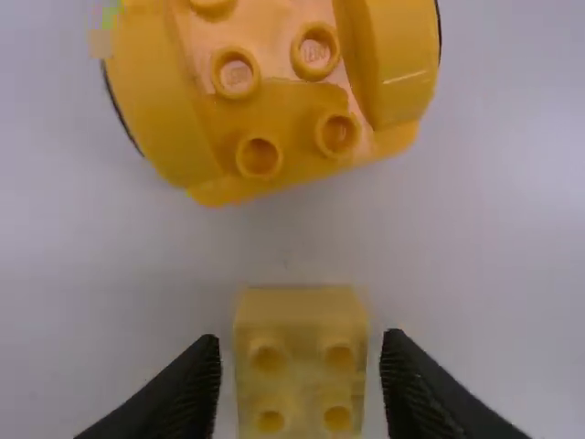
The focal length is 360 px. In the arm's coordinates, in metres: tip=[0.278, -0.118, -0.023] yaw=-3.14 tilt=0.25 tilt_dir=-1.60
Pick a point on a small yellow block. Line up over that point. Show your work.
Small yellow block: pixel (300, 315)
Going straight down, the gripper lands at: (302, 352)
Error right in the image ~ 0.000 m
Error up in the image ~ 0.014 m
Image right, in the arm's axes = (cos(yaw), sin(yaw)) = (cos(-3.14), sin(-3.14)) = (-1.000, -0.002)
Image up, in the arm's axes = (-sin(yaw), cos(yaw)) = (0.002, -1.000)
Move = error right * image right + error up * image up = 0.000 * (-1.000, -0.002) + 0.014 * (0.002, -1.000) = (0.000, -0.014) m
Goal = tip + move = (0.278, -0.118) + (0.000, -0.014) = (0.278, -0.132) m
Distance to move = sqrt(0.000**2 + (-0.014)**2) = 0.014 m
Already lined up (within 0.02 m)? 0.014 < 0.02, so yes
